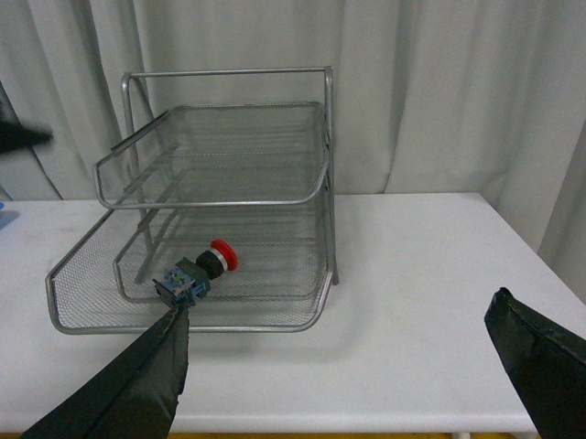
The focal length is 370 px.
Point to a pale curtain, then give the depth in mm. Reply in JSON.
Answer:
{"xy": [412, 91], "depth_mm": 626}

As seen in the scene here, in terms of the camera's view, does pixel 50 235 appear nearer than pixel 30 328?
No

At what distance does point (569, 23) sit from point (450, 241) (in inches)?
14.96

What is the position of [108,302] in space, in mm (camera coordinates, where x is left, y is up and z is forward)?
(187, -79, 365)

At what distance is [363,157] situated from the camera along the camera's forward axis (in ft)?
2.280

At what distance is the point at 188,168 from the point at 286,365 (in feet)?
1.460

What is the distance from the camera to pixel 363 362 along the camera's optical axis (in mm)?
395

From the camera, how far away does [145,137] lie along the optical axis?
51.7 centimetres

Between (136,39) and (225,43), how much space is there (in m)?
0.146

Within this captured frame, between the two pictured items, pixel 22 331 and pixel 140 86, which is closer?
pixel 22 331

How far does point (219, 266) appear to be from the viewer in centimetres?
36.7

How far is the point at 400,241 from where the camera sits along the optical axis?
0.590 meters

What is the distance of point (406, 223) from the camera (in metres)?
0.637

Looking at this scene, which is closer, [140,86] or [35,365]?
[35,365]

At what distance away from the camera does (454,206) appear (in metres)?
0.682

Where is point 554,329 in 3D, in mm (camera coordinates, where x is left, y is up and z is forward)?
(-57, -23, 79)

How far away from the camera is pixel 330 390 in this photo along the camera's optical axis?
367 millimetres

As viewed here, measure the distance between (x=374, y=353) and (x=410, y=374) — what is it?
0.143 ft
